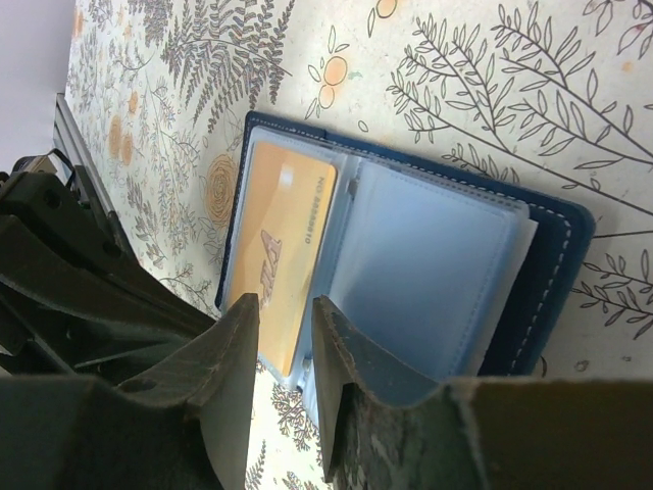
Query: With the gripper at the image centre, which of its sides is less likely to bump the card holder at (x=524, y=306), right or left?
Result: left
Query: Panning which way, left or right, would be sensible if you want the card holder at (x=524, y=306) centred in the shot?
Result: right
